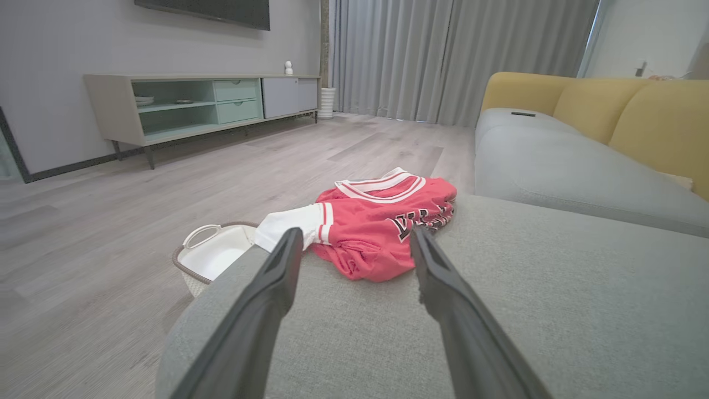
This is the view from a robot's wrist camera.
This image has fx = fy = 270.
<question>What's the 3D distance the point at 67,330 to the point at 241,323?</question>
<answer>Approximately 93.0 centimetres.</answer>
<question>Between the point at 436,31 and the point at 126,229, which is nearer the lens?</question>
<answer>The point at 126,229.</answer>
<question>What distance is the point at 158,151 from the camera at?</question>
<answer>Approximately 190.8 centimetres.</answer>
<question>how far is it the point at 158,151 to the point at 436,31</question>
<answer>Approximately 341.1 centimetres.</answer>
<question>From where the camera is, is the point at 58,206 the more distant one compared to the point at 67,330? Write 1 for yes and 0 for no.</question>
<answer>1</answer>
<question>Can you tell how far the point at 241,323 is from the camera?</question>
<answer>Approximately 6.5 centimetres.</answer>
